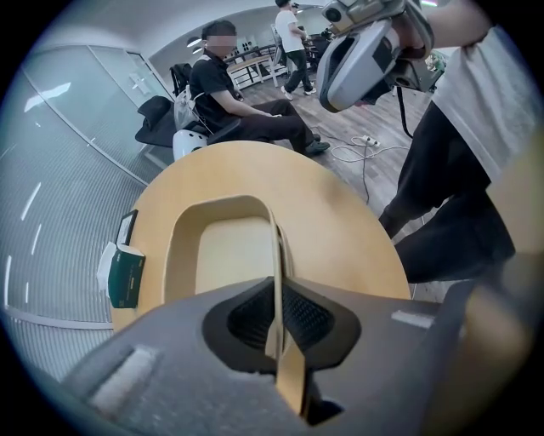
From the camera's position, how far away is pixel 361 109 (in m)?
1.35

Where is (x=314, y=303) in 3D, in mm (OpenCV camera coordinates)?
(24, 54, 66)

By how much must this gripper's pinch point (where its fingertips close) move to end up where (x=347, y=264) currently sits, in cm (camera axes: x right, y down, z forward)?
(9.1, 1.5, 4.4)

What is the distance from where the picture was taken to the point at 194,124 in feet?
2.26

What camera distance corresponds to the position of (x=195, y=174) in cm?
31.8

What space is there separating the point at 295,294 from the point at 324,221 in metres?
0.13

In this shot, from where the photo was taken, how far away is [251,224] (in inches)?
5.44

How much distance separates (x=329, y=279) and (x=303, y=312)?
98 millimetres

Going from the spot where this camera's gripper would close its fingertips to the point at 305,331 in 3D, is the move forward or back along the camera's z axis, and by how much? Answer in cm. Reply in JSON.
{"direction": "back", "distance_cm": 4.1}

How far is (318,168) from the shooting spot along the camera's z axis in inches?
8.84

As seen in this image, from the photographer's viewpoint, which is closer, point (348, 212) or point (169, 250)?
point (169, 250)

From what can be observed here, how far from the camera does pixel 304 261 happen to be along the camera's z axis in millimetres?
170

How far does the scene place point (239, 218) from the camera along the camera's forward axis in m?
0.14

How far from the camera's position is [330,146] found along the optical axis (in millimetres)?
1163

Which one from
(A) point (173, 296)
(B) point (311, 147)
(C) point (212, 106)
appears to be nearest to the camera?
(A) point (173, 296)

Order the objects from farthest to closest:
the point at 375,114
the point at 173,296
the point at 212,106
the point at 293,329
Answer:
the point at 375,114 → the point at 212,106 → the point at 173,296 → the point at 293,329

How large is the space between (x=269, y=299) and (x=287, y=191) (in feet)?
0.56

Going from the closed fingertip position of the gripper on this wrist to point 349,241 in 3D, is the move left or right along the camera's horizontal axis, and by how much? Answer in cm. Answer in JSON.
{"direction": "right", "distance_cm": 9.9}

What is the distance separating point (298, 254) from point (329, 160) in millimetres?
1172

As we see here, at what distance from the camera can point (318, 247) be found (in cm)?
17.3

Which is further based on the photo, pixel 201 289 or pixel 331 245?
pixel 331 245

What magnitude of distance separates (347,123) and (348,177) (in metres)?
0.89

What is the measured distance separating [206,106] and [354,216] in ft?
3.11

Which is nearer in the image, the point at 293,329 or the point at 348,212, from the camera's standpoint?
the point at 293,329

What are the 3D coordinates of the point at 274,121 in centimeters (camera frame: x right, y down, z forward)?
(0.6, -57.0, 69.2)

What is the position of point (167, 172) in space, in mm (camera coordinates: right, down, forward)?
(-412, -159, 398)

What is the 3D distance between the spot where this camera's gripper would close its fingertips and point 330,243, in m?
0.10
